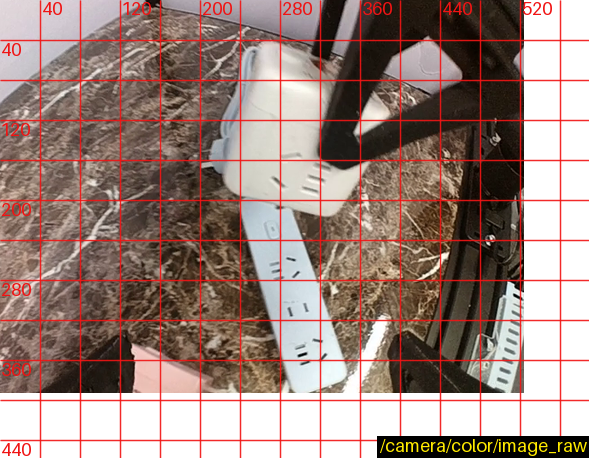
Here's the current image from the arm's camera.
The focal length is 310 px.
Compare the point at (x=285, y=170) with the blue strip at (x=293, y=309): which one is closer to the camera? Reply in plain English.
Of the point at (x=285, y=170) and the blue strip at (x=293, y=309), the lower depth value goes to the point at (x=285, y=170).

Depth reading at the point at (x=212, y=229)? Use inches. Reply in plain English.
The estimated depth of the point at (x=212, y=229) from the camera is 11.4 in.

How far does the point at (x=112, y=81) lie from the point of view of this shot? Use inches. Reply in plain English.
The distance between the lens and the point at (x=112, y=81) is 16.3 in.

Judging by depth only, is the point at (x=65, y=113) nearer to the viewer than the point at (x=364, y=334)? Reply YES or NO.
NO

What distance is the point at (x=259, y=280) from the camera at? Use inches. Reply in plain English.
The depth of the point at (x=259, y=280) is 9.4 in.

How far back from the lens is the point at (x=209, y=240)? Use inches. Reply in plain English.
From the look of it, the point at (x=209, y=240) is 11.2 in from the camera.

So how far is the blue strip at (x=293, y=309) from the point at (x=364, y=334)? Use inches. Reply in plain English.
The point at (x=364, y=334) lies at a distance from the blue strip at (x=293, y=309) of about 2.9 in.

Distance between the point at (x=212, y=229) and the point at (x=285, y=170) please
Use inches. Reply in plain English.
The point at (x=212, y=229) and the point at (x=285, y=170) sit about 7.2 in from each other.

